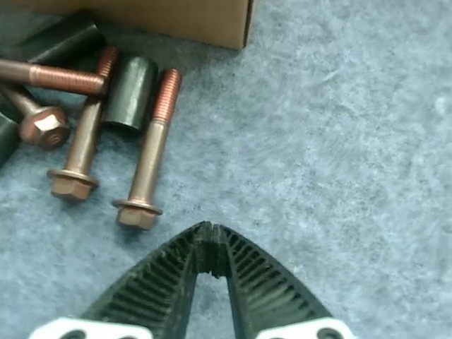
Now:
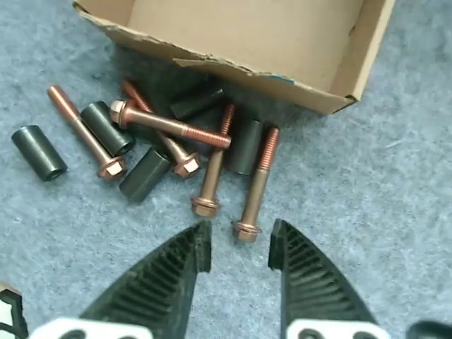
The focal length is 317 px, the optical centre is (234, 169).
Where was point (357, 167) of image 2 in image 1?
[289, 110]
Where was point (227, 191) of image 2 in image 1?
[111, 165]
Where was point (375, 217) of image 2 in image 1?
[326, 174]
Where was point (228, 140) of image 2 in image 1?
[99, 81]
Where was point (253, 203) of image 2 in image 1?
[147, 169]
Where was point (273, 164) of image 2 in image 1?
[176, 119]
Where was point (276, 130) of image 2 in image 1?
[175, 71]
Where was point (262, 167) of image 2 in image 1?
[157, 119]
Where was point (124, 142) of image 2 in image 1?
out of view
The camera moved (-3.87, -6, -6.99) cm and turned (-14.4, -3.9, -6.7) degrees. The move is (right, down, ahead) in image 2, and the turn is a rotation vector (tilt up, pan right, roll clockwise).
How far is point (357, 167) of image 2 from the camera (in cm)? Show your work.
In image 1: (289, 110)
Lens distortion: small
Corrected for the turn = (289, 110) rotated by (14.4, 3.9, 6.7) degrees = (329, 29)
Shift in y = 29 − 167 = -138 px
Pixels from centre = 29 − 169 = -140 px
Depth = (focal length × move down − pixels from centre × move ahead) / shift = (317 × (-6) − (-140) × (-6.99)) / (-138) = (-1902 − 978.6) / (-138) = -2880.6 / (-138) = 20.9 cm
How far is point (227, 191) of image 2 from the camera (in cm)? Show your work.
In image 1: (111, 165)
Lens distortion: small
Corrected for the turn = (111, 165) rotated by (14.4, 3.9, 6.7) degrees = (137, 71)
Shift in y = 71 − 191 = -120 px
Pixels from centre = 71 − 169 = -98 px
Depth = (focal length × move down − pixels from centre × move ahead) / shift = (317 × (-6) − (-98) × (-6.99)) / (-120) = (-1902 − 685.02) / (-120) = -2587.02 / (-120) = 21.6 cm
